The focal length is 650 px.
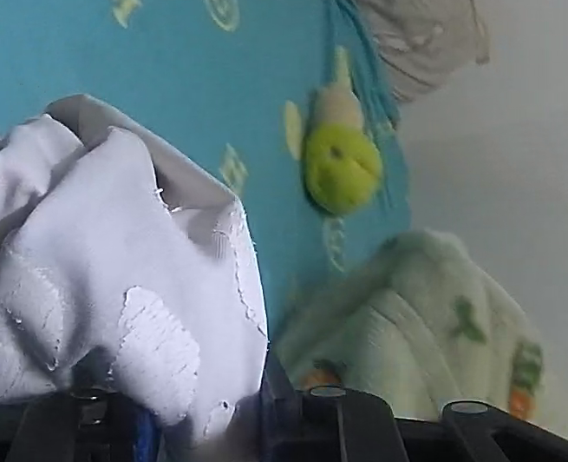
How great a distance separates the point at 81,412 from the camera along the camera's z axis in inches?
3.79

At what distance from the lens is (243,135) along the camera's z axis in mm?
663

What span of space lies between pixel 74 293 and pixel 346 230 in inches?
34.28

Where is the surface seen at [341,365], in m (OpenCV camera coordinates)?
(0.053, 0.122, 0.580)

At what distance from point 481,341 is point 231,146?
0.304 m

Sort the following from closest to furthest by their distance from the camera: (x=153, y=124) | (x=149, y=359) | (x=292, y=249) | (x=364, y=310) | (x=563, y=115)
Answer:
(x=149, y=359)
(x=153, y=124)
(x=364, y=310)
(x=292, y=249)
(x=563, y=115)

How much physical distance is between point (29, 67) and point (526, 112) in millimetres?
1478

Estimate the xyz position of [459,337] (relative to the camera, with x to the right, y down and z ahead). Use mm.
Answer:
(160, 96, 569)

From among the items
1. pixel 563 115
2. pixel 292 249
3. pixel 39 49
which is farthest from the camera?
pixel 563 115

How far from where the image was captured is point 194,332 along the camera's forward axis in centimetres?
12.3

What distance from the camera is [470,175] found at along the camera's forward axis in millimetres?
1563

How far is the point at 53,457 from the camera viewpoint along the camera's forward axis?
7.9 cm

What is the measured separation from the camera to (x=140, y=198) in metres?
0.130

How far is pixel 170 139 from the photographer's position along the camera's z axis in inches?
20.49

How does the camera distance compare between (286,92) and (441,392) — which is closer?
(441,392)

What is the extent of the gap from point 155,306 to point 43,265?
22mm

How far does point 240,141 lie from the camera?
652 mm

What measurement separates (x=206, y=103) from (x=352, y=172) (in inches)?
12.01

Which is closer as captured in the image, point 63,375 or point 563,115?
point 63,375

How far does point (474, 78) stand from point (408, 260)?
1047mm

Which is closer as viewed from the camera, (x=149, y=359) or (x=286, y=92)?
(x=149, y=359)

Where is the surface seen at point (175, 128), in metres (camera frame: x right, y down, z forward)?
(-0.090, -0.086, 0.533)

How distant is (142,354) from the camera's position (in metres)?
0.114
